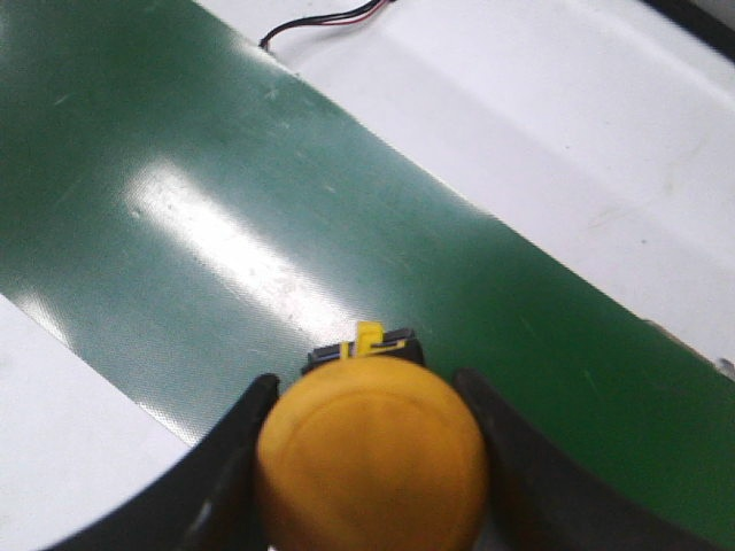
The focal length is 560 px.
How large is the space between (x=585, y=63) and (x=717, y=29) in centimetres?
7.7

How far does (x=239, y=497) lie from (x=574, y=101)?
305 millimetres

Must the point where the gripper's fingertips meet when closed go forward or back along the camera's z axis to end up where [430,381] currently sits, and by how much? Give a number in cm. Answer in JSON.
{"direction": "back", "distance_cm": 2.8}

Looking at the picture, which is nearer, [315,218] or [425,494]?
[425,494]

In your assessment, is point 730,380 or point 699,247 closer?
point 730,380

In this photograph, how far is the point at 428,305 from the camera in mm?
229

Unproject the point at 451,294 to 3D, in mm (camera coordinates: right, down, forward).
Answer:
(36, 13, 230)

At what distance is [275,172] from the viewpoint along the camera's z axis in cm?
23.9

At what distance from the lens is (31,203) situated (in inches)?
9.56

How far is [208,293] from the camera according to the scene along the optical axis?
231 millimetres

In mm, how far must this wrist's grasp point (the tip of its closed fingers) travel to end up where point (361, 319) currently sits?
113

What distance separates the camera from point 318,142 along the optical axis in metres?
0.241

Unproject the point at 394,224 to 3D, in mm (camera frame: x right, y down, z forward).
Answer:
(13, -16, 234)

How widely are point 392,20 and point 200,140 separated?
15.0cm

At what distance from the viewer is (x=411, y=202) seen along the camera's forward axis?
0.773ft

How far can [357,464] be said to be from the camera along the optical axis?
80 mm

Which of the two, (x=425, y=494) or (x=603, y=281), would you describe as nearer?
(x=425, y=494)

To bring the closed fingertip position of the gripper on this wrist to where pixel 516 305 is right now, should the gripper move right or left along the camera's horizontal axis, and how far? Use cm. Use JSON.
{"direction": "right", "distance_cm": 5.8}

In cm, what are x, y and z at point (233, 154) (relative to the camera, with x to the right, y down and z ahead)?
(-5.5, -4.6, 24.1)

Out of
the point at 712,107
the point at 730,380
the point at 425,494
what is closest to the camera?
the point at 425,494

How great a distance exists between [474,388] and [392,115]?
0.239 m

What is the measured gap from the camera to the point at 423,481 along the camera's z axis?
7.9 centimetres

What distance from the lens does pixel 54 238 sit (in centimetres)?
23.9

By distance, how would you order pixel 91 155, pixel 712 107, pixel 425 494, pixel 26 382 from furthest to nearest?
pixel 712 107 → pixel 26 382 → pixel 91 155 → pixel 425 494

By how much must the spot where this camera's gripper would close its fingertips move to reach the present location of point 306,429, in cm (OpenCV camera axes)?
(-1.1, -0.7, -3.4)

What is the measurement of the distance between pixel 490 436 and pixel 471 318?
0.143m

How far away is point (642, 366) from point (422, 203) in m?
0.108
